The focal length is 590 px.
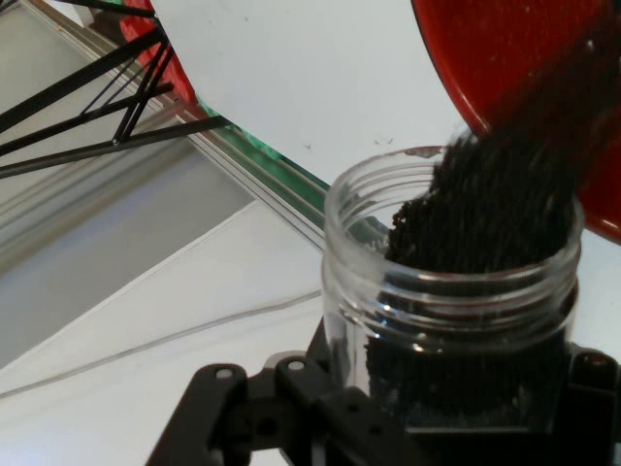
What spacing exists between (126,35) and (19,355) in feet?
2.183

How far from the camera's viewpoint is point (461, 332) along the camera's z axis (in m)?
0.124

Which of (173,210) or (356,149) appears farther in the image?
(173,210)

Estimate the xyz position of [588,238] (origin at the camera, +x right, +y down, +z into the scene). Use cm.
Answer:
(14.0, 0.3, 30.0)

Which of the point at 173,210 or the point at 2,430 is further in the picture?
the point at 173,210

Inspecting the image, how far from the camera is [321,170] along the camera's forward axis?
1.833 feet

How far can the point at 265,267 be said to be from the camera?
0.816 m

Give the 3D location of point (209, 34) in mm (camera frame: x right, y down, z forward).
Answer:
(-102, -200, 593)

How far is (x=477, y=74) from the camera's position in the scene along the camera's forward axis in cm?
21.2

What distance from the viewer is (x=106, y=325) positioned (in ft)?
2.707

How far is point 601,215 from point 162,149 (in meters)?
0.973

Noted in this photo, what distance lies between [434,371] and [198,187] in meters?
0.911

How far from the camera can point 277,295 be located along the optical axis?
0.771 m

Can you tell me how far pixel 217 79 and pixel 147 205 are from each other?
412 millimetres

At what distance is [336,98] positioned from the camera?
17.30 inches

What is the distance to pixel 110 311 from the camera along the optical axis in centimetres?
84.6

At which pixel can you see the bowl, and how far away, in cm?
(514, 57), 21.2 cm

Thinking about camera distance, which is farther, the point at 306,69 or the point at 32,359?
the point at 32,359
